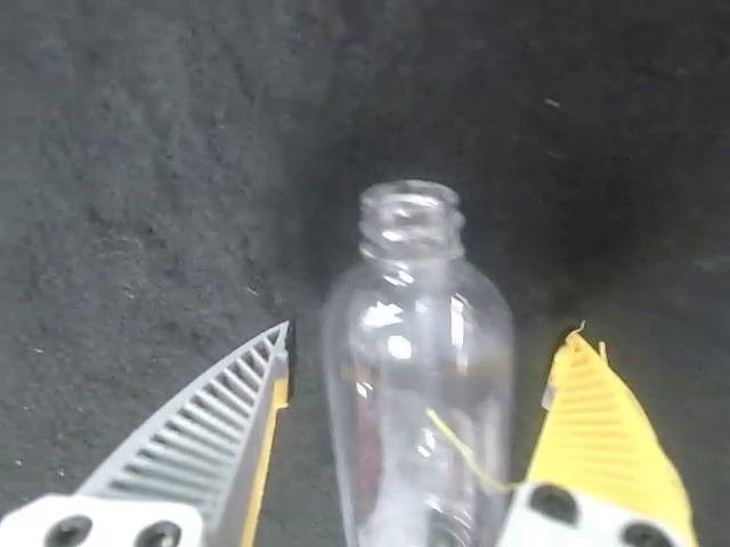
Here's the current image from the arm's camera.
Query: Is the surface at (112, 79) farther from the camera than the surface at (574, 497)?
Result: yes
Query: Is the surface at (407, 230) less than 22 centimeters out from the lens?
Result: yes
Query: Could you estimate how far the surface at (310, 312) is from the camera? Tell me briefly.
Result: The surface at (310, 312) is at a depth of 13.3 centimeters.
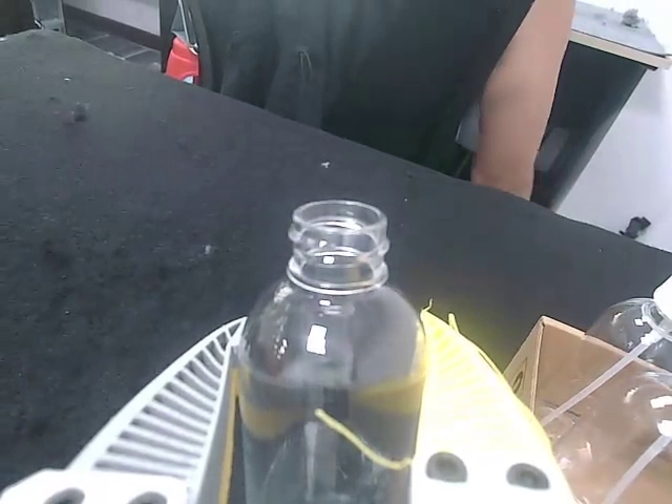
Query: Is the surface at (581, 337) farther from the camera than the surface at (571, 254)?
Result: no
Query: Is the surface at (181, 190) less than 10 centimeters out from the lens?
Result: no
Query: Could you estimate how far the cardboard box at (551, 368) is from the camera? Tell me briefly.
Result: The cardboard box at (551, 368) is at a depth of 23.2 centimeters.
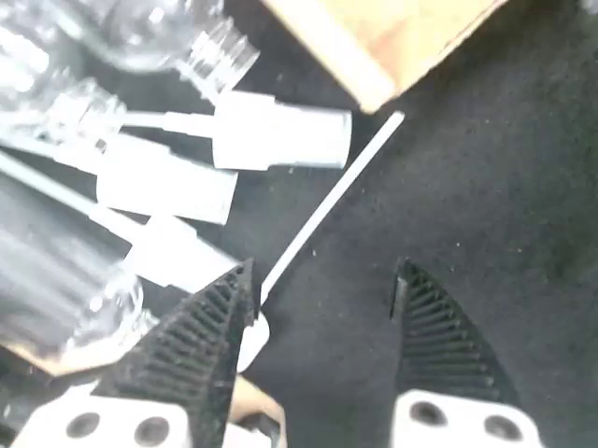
Query: Is the surface at (371, 289) farther from the camera than the surface at (544, 42)?
Result: yes
Query: Is the long white dip tube at (327, 209) less than 9 centimeters out from the lens?
Result: no
Query: Could you estimate how far the surface at (378, 171) is from the camera? Tell me briefly.
Result: The surface at (378, 171) is at a depth of 15.1 centimeters.
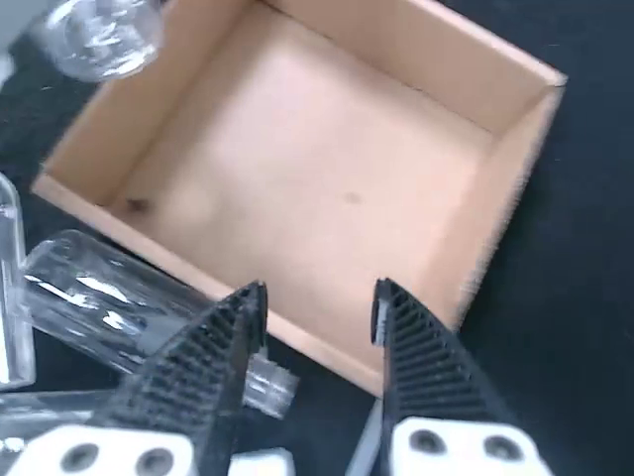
Query: Is the bare box floor at (328, 188) less than 50 centimeters out from the lens?
Result: yes
Query: Could you estimate how far the surface at (282, 352) is from the camera? Tell me briefly.
Result: The surface at (282, 352) is at a depth of 20.7 centimeters.
